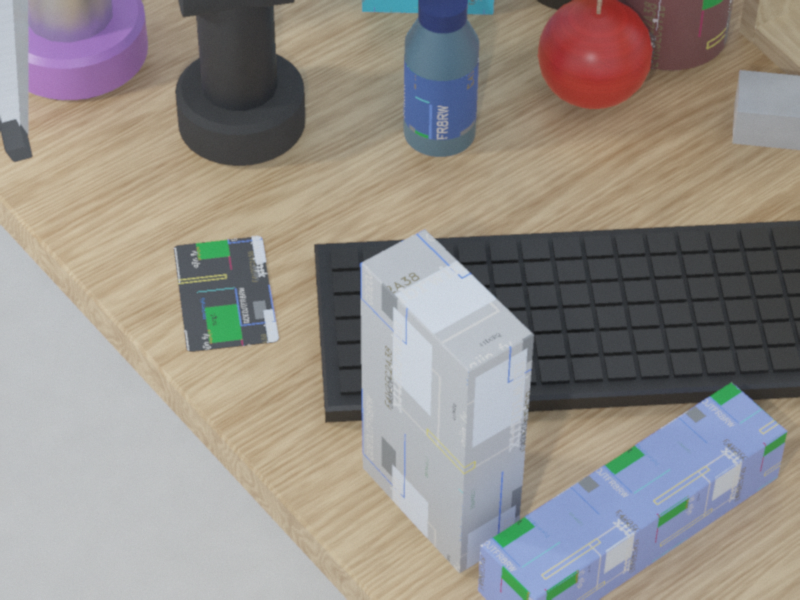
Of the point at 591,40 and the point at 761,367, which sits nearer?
the point at 761,367

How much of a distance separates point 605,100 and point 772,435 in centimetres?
29.3

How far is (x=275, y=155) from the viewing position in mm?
1412

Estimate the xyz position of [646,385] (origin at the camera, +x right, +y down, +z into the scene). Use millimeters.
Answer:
(140, 49, 1279)

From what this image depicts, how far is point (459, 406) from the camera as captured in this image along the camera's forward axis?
1110 millimetres

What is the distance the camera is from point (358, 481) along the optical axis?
1.25 m

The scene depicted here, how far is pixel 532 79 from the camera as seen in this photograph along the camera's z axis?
147.0cm

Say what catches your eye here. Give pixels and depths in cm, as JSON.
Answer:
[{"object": "keyboard", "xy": [608, 312], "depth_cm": 131.1}, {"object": "box", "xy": [637, 504], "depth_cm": 118.6}]

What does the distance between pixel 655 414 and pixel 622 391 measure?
2.5cm

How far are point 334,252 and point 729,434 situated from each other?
0.27m

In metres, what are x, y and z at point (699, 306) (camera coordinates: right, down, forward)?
(0.175, 0.004, 1.315)

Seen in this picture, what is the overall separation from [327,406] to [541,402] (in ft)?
0.40

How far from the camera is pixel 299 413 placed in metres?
1.28

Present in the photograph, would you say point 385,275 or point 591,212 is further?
point 591,212

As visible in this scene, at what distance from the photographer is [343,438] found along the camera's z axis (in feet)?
4.17

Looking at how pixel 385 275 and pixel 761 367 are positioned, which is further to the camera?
pixel 761 367

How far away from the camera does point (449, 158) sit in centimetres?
142.0

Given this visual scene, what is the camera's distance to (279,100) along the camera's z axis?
1.40m
